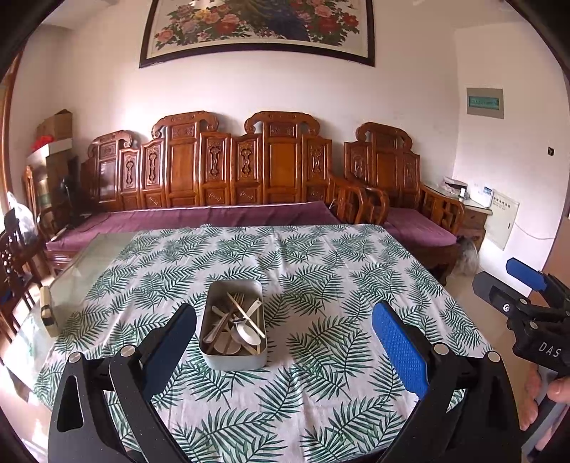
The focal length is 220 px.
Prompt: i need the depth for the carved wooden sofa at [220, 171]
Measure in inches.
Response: ~54.9 in

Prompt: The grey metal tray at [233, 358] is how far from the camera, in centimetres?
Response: ~32.2 cm

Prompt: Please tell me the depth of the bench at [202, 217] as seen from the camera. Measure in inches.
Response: ~48.7 in

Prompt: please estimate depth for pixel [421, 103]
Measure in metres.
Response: ~1.339 m

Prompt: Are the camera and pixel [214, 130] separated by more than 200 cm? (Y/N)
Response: N

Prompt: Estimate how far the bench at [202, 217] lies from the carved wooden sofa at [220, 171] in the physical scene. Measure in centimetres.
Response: ~37.3 cm

